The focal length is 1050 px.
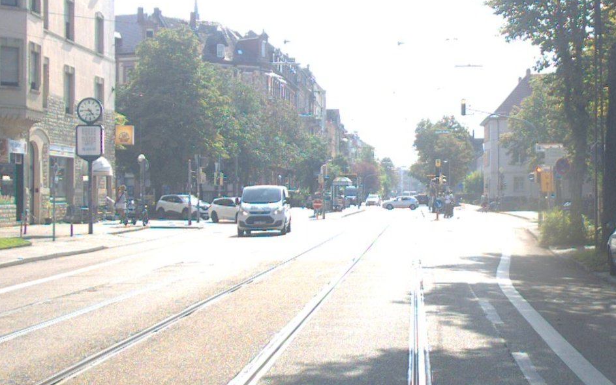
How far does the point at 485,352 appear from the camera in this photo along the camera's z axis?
10.4 meters

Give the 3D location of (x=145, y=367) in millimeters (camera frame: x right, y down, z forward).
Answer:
(-1434, 1480, 9572)

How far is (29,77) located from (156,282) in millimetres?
27658

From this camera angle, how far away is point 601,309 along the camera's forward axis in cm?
1485

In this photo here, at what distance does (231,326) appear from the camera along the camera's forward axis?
495 inches

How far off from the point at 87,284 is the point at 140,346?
8.88 m

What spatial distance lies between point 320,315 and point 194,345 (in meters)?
2.99

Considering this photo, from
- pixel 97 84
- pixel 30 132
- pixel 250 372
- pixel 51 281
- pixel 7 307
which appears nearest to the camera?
pixel 250 372

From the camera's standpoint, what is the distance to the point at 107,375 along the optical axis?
9101mm

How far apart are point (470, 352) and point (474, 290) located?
6.96 metres

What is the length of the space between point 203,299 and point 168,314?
83.4 inches

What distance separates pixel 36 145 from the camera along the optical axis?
161 ft

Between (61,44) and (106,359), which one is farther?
(61,44)

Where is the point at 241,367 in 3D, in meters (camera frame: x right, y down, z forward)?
(-0.59, 1.48, 9.48)

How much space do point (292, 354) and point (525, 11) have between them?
88.2 ft

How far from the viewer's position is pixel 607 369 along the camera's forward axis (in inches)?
368

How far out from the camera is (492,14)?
33286 mm

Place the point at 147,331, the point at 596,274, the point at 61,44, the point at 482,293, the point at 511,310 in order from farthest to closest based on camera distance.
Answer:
the point at 61,44, the point at 596,274, the point at 482,293, the point at 511,310, the point at 147,331

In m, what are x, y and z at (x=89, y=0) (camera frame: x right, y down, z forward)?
(-11.38, -9.63, 56.95)

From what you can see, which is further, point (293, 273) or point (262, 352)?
point (293, 273)

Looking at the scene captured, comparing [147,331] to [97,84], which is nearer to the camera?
[147,331]

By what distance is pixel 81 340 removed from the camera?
11615 millimetres

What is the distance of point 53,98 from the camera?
51349mm
